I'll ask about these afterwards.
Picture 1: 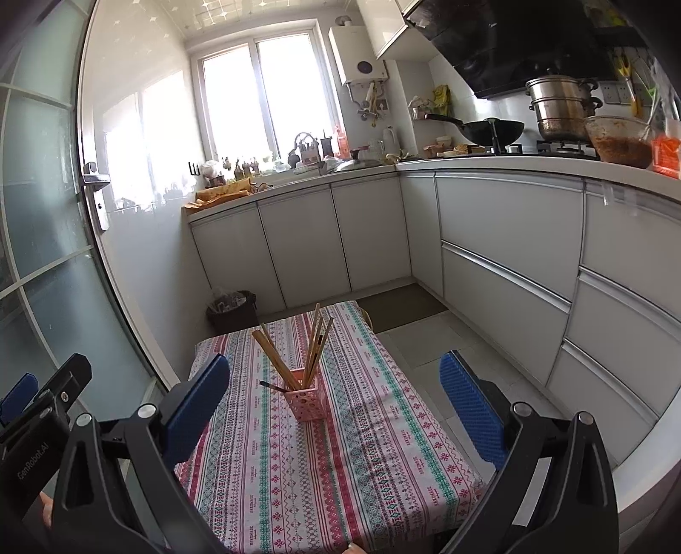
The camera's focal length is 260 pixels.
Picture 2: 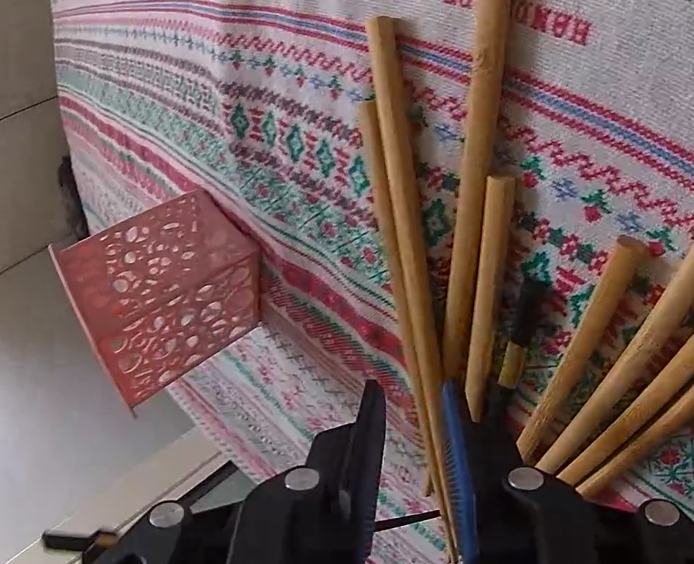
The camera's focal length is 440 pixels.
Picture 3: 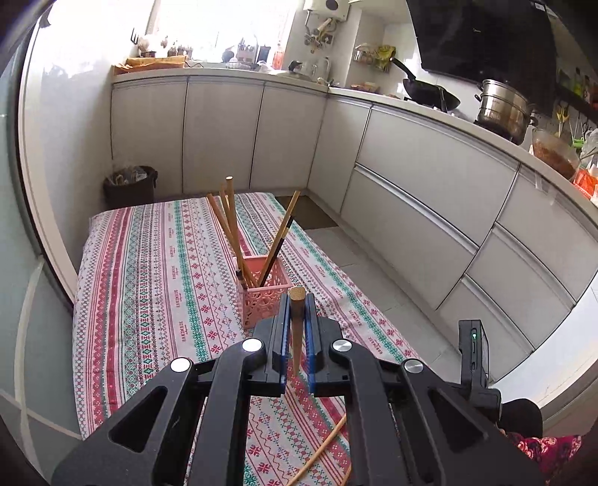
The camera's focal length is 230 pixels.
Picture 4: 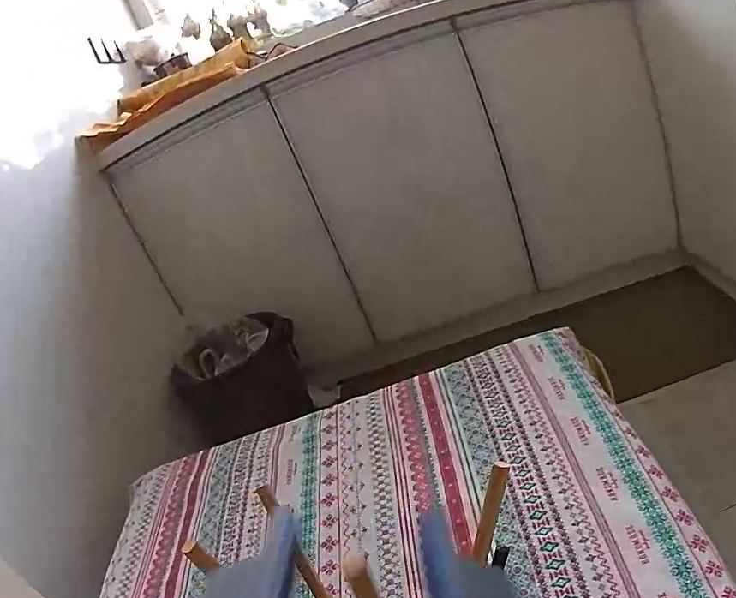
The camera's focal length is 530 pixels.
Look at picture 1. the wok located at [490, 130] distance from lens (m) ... 0.788
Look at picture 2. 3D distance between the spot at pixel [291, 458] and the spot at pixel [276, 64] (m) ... 0.331
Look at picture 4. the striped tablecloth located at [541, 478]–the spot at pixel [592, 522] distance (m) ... 0.072
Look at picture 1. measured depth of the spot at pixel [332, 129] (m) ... 1.797
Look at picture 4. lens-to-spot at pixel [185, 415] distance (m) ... 1.052
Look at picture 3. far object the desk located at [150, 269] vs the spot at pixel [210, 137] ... spot at pixel [210, 137]
